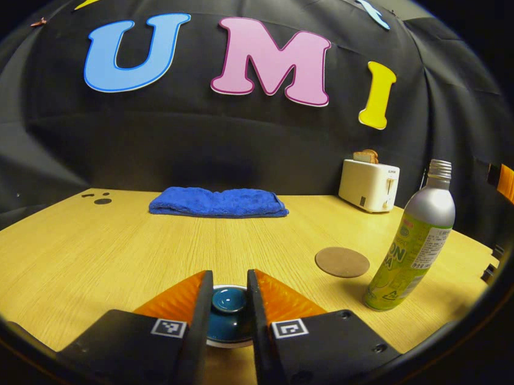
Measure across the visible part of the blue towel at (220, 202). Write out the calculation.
Real size ≈ 34.3 cm
Opposite edges: (153, 201), (284, 204)
Apparent size = √((284 - 153)² + (204 - 201)²) = 131 px
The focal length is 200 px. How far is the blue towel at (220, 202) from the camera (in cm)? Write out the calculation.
Depth = focal length · real size / apparent size = 200 · 34.3 / 131 = 52.4 cm
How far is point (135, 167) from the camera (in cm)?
58.0
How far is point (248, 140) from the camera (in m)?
0.590
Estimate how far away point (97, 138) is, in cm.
50.9
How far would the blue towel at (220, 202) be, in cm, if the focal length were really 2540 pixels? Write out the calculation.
Depth = focal length · real size / apparent size = 2540 · 34.3 / 131 = 665.1 cm
